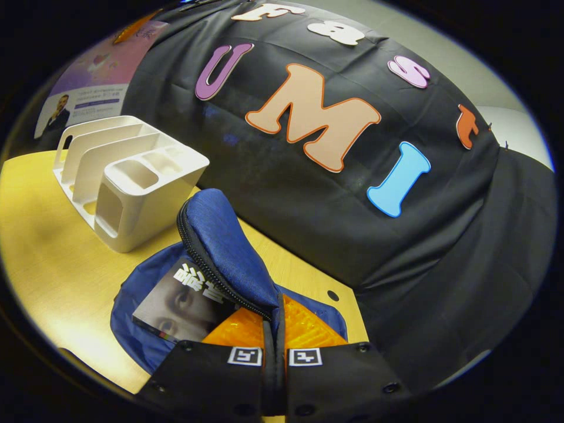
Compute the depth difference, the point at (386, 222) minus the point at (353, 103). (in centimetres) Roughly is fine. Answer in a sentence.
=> The depth of the point at (386, 222) minus the depth of the point at (353, 103) comes out to 14 centimetres.
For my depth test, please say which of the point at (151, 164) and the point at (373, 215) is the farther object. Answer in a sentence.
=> Depth comparison of the point at (151, 164) and the point at (373, 215): the farther is the point at (373, 215).
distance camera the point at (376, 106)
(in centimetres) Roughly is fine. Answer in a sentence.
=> The estimated depth of the point at (376, 106) from the camera is 46 centimetres.
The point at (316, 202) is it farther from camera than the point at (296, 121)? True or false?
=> True.
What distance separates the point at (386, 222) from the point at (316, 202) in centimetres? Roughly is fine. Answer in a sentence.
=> As the crow flies, the point at (386, 222) to the point at (316, 202) is 28 centimetres.
